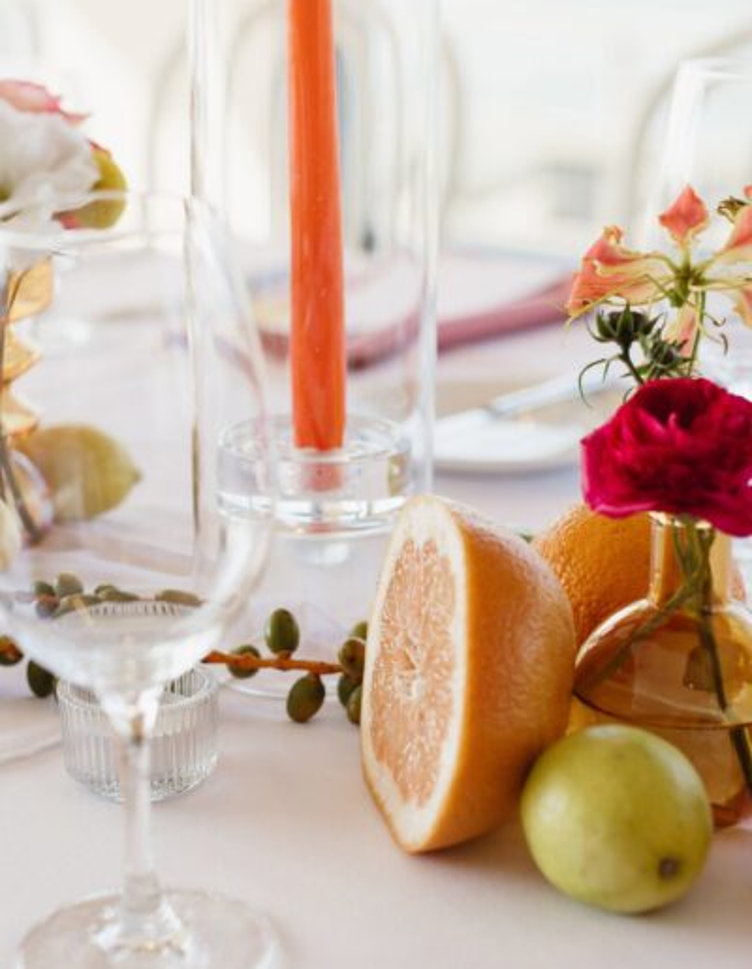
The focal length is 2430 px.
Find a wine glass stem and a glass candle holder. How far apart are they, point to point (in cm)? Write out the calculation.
Wine glass stem: pixel (138, 808), depth ≈ 75.7 cm
Glass candle holder: pixel (168, 738), depth ≈ 85.3 cm
Gap across the image ≈ 1.2 cm
Depth gap = 85.3 - 75.7 = 9.6 cm
Total distance = sqrt(gap across the image^2 + depth gap^2) = sqrt(1.2^2 + 9.6^2) = 9.7 cm
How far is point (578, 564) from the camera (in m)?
0.871
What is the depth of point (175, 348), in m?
0.745
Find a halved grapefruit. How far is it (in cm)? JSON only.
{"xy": [459, 675], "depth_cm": 79.5}
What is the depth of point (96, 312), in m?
0.759
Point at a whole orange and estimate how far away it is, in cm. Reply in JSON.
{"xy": [600, 564], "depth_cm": 86.9}
